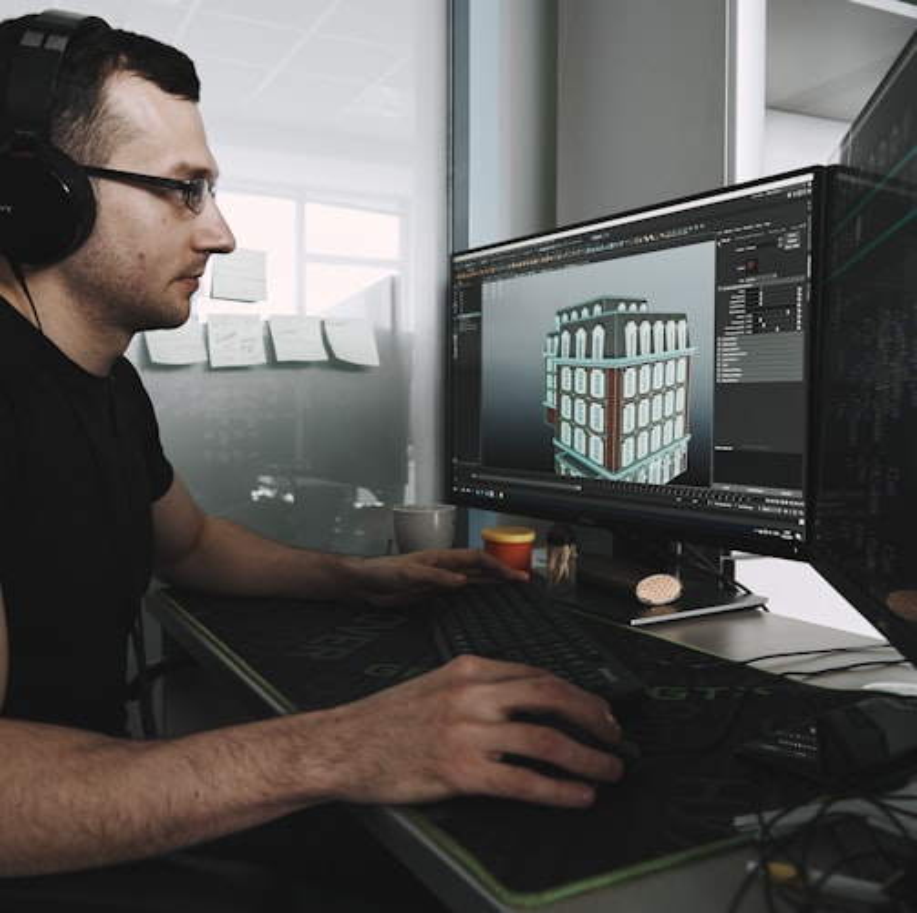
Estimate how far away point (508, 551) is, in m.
1.244
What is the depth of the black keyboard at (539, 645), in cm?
84.2
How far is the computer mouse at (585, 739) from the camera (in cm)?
58.8
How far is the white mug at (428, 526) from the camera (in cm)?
136.5
